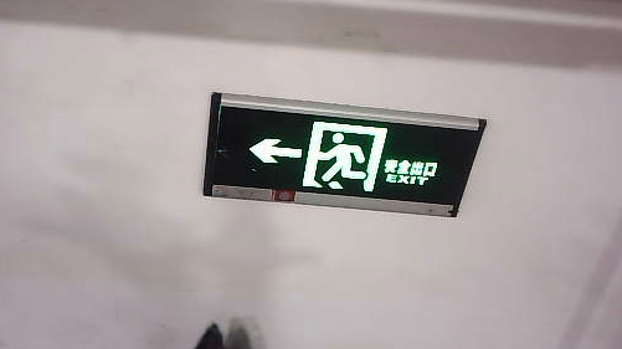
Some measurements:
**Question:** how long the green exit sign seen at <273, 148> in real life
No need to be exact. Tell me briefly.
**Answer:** Somewhere around 39 cm.

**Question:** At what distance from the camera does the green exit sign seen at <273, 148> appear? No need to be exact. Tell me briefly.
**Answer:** Somewhere near 79 cm.

